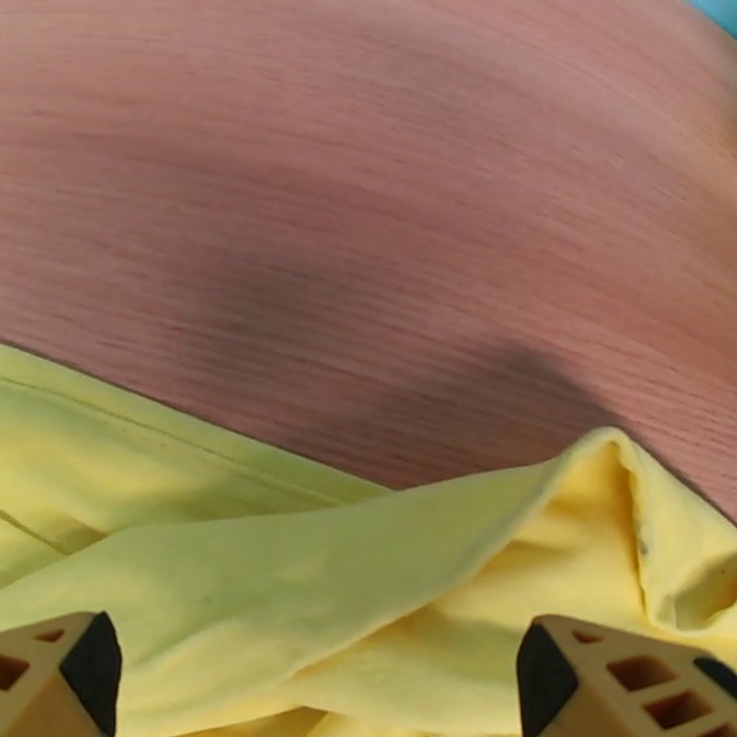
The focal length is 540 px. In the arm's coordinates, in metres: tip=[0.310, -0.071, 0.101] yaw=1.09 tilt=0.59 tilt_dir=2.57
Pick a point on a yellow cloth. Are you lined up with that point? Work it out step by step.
Yellow cloth: at (266, 559)
Where the gripper would land: (315, 565)
Gap right in the image ≈ -0.017 m
Gap up in the image ≈ 0.002 m
Image right, in the arm's axes = (cos(yaw), sin(yaw)) = (cos(1.09), sin(1.09)) = (0.462, 0.887)
Image up, in the arm's axes = (-sin(yaw), cos(yaw)) = (-0.887, 0.462)
Move = gap right × image right + gap up × image up = -0.017 × (0.462, 0.887) + 0.002 × (-0.887, 0.462) = (-0.010, -0.014) m
New position = tip + move = (0.310, -0.071) + (-0.010, -0.014) = (0.300, -0.085) m
Distance to move = √((-0.010)² + (-0.014)²) = 0.017 m
Lined up (within 0.02 m)? 0.017 < 0.02, so yes
